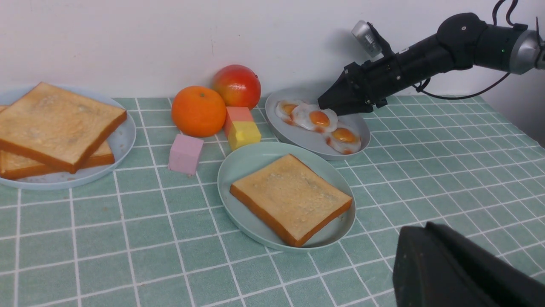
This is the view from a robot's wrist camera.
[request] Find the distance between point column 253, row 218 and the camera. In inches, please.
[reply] That's 18.4 inches.
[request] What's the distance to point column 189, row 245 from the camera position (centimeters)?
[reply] 43.3 centimeters, roughly.
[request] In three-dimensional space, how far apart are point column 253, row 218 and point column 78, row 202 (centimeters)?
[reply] That's roughly 19.8 centimeters.
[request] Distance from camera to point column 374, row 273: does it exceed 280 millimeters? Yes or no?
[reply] yes
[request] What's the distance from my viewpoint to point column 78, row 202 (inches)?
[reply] Depth: 17.2 inches.
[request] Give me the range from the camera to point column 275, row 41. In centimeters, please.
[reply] Looks like 61.4 centimeters.
